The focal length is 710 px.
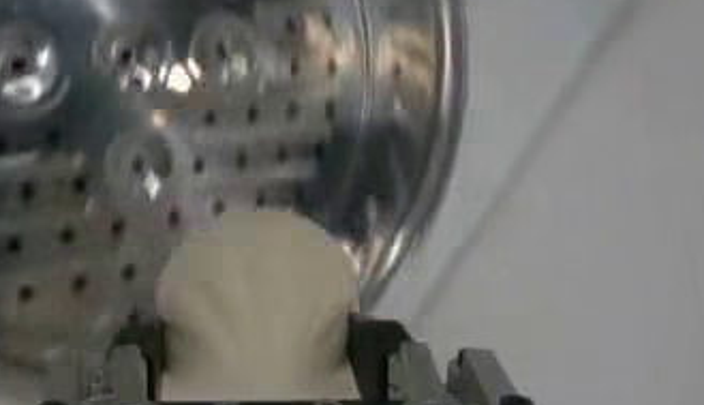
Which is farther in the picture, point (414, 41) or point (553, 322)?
point (553, 322)

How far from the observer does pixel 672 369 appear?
48.9 centimetres

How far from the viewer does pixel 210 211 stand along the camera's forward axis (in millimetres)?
349

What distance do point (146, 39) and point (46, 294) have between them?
0.424ft

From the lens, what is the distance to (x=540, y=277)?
596 millimetres

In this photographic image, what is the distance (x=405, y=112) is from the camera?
36.6cm

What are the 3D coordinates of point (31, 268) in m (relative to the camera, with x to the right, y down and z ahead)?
(-0.145, 0.030, 0.301)

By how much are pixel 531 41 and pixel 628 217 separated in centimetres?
20.3

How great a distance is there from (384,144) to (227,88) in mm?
87

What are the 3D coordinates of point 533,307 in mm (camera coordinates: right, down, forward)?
(136, 80, 579)

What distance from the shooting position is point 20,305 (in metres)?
0.30

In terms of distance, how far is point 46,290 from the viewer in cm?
30.5

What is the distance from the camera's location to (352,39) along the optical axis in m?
0.39

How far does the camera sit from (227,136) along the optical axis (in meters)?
0.35

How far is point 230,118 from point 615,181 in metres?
0.39

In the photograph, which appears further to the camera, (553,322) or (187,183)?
(553,322)

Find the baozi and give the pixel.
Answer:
(255,307)

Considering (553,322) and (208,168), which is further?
(553,322)
